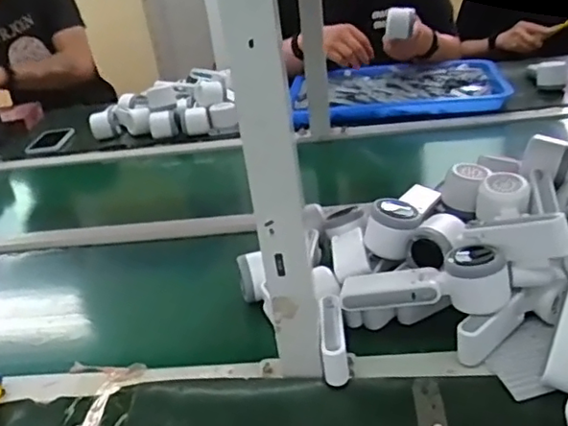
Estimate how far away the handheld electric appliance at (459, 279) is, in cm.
60.6
